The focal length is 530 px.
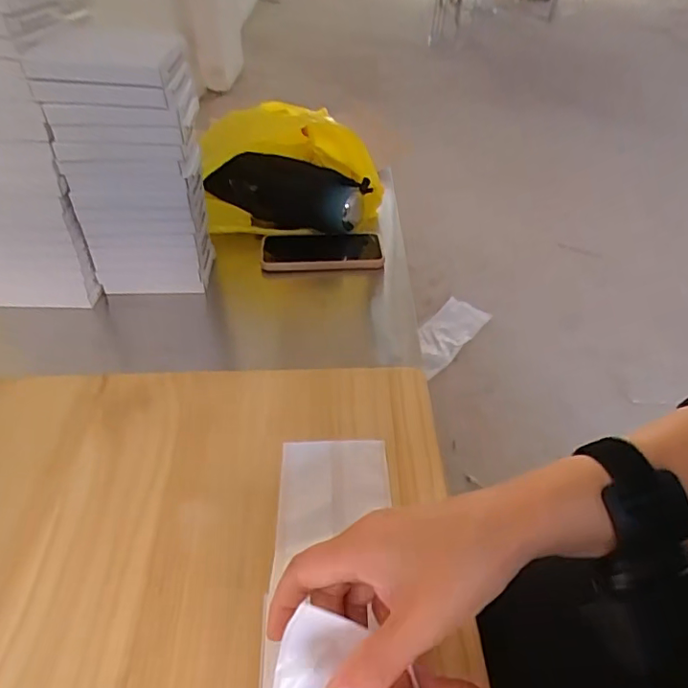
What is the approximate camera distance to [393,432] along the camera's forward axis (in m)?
0.44

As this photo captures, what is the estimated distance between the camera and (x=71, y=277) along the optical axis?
2.084 ft

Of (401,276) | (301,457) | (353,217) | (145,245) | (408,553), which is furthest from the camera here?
(401,276)

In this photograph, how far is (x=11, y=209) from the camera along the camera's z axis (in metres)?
0.58

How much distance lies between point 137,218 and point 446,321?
0.95m

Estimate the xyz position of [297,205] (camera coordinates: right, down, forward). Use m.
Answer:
(-0.067, -0.200, 0.770)

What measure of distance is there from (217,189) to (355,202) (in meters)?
0.22

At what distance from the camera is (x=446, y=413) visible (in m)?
1.16

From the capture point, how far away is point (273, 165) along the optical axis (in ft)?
2.54

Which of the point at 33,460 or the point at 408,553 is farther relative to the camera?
the point at 33,460

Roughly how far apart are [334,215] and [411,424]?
1.344 feet

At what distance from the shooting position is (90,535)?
0.38 meters

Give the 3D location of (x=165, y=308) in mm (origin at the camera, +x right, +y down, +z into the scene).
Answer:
(-238, -48, 710)

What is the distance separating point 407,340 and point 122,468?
117.0 cm

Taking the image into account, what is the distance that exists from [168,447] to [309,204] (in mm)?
439

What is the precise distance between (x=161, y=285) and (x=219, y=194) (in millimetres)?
218

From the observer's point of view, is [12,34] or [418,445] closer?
[418,445]

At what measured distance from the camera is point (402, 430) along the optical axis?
43.8 centimetres

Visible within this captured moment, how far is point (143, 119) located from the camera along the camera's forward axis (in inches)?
20.58

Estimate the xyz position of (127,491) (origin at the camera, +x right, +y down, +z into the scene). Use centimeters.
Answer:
(-16.3, 11.1, 40.3)

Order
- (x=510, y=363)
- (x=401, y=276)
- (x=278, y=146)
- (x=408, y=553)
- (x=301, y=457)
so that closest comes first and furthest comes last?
(x=408, y=553)
(x=301, y=457)
(x=278, y=146)
(x=510, y=363)
(x=401, y=276)

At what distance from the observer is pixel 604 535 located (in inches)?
9.55
